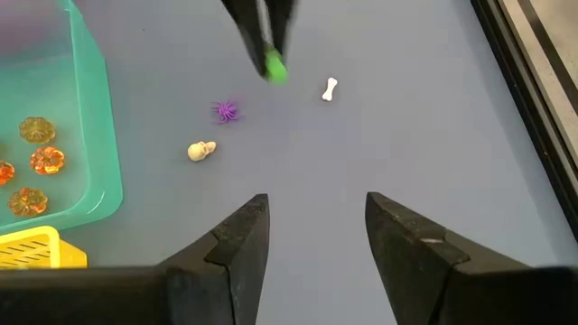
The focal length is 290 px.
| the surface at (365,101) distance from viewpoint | 30 centimetres |
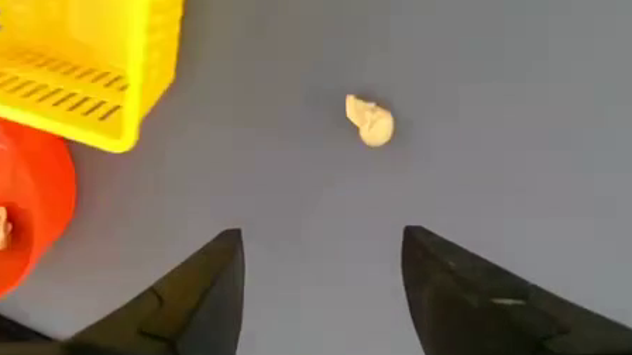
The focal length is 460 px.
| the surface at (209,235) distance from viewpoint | 24 centimetres |
